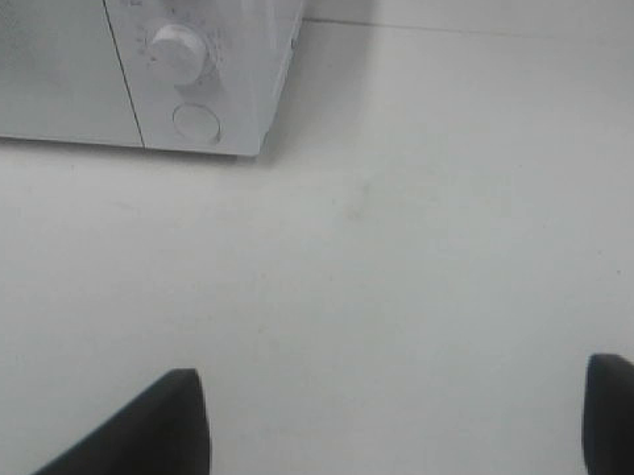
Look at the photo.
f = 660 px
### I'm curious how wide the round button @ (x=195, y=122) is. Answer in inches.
1.4 in

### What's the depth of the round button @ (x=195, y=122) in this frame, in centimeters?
Close to 49.8 cm.

